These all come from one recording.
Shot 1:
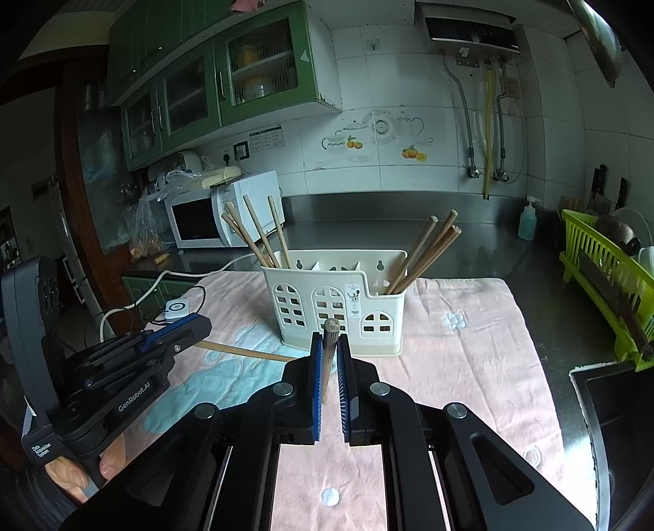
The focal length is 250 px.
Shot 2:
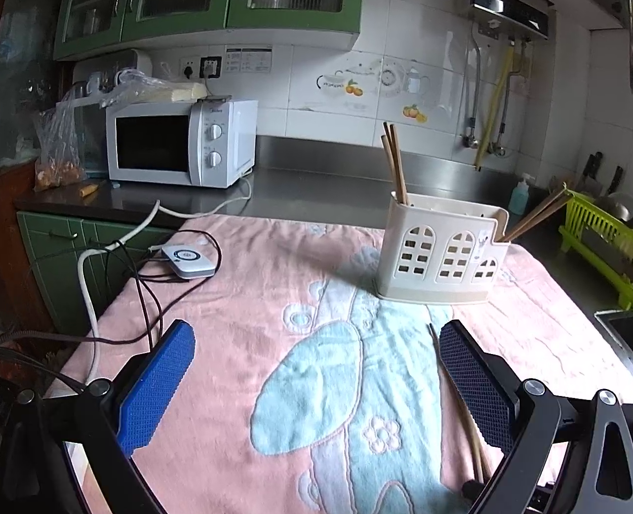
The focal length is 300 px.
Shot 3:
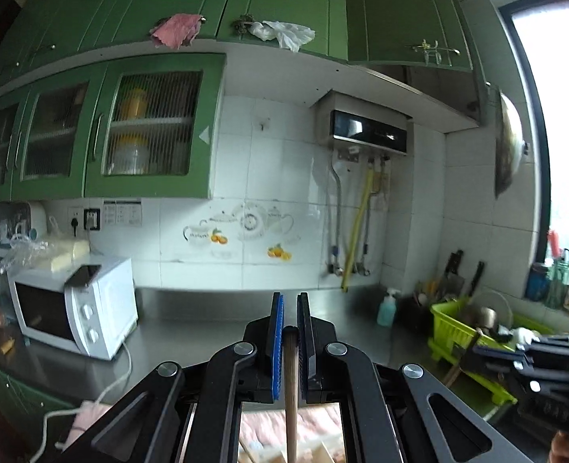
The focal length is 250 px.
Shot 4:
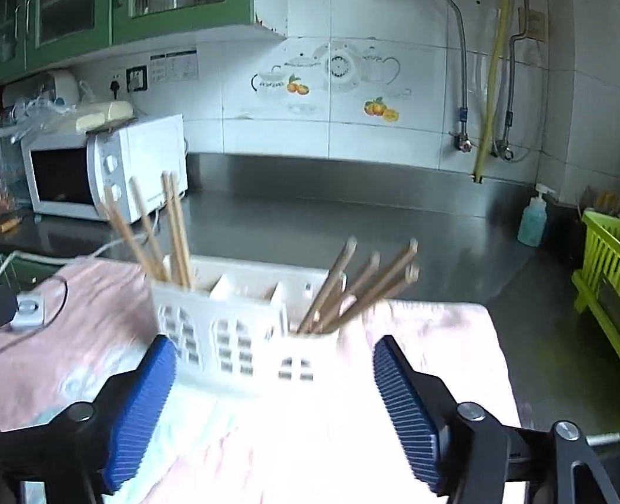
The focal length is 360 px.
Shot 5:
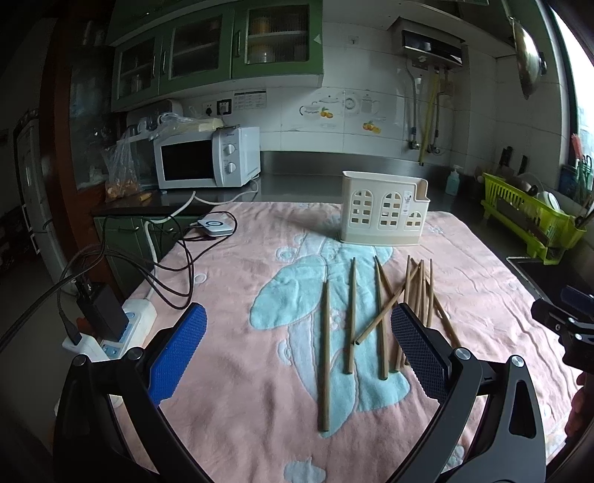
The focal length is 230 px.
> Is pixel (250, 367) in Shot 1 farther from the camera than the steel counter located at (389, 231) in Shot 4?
nope
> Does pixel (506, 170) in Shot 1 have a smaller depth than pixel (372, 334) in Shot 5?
nope
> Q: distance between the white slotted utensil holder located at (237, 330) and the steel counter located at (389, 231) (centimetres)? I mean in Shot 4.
61.9 cm
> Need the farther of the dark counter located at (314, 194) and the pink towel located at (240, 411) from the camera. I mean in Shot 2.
the dark counter
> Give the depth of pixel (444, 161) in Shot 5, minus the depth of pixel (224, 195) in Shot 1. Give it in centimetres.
28.4 cm
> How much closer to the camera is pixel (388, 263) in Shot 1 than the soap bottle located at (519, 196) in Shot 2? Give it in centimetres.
61.4 cm
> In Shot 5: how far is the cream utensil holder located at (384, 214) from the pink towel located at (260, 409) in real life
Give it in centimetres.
41.0 cm
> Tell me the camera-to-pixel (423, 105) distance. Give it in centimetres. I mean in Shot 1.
76.6 cm
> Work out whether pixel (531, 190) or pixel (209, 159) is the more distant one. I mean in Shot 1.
pixel (209, 159)
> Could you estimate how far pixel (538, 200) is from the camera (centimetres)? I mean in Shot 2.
95.5 cm
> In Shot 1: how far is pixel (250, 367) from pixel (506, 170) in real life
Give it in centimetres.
110.4 cm
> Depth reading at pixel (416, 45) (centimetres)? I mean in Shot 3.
43.0 cm
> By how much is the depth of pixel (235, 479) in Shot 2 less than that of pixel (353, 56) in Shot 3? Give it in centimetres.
34.0 cm
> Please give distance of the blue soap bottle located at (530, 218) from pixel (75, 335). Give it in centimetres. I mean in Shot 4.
102.9 cm
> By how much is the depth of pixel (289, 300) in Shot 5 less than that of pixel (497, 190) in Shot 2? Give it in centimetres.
79.1 cm
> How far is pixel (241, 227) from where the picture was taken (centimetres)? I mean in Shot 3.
94.3 cm
